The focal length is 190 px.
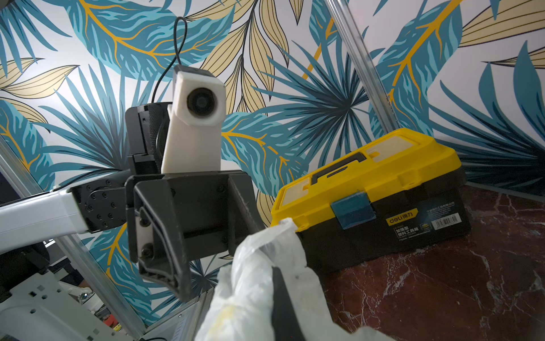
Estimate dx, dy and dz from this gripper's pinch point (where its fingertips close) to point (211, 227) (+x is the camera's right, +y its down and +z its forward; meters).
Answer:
(-0.051, -0.001, 0.076)

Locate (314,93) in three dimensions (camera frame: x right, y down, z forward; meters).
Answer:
(0.141, -0.212, 0.583)

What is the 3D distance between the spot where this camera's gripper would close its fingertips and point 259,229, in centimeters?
3.0

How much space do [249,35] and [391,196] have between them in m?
0.523

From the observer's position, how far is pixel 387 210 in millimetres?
352

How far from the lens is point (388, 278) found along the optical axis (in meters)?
0.356

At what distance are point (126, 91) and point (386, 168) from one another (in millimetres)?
674

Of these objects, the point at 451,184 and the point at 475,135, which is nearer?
the point at 451,184

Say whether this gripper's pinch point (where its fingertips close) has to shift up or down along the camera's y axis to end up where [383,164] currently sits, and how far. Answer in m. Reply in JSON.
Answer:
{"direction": "up", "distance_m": 0.056}

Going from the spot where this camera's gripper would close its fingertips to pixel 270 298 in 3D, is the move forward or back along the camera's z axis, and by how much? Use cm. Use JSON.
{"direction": "back", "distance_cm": 2.3}

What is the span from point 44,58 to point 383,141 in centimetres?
89.7

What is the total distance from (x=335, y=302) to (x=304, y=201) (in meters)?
0.191

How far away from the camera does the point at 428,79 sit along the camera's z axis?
43.4 cm

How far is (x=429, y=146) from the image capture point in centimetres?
31.3

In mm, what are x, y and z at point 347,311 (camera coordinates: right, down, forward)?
(144, 243, 347)

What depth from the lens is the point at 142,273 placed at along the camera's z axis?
5.18 inches

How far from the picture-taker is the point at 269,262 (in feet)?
0.305

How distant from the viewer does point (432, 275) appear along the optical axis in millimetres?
320

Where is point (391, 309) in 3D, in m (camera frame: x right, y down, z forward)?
(0.203, 0.215, 0.312)

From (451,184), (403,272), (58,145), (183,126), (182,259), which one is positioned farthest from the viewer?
(58,145)

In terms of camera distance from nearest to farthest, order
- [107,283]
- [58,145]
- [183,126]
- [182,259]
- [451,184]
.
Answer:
[182,259]
[183,126]
[451,184]
[58,145]
[107,283]

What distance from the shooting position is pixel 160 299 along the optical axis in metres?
0.649

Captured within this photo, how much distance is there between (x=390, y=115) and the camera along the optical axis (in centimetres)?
58.5

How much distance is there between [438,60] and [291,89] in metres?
0.334

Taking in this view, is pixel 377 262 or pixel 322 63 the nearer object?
pixel 377 262

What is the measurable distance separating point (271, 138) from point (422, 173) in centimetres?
38.0

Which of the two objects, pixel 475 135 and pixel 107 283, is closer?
pixel 475 135
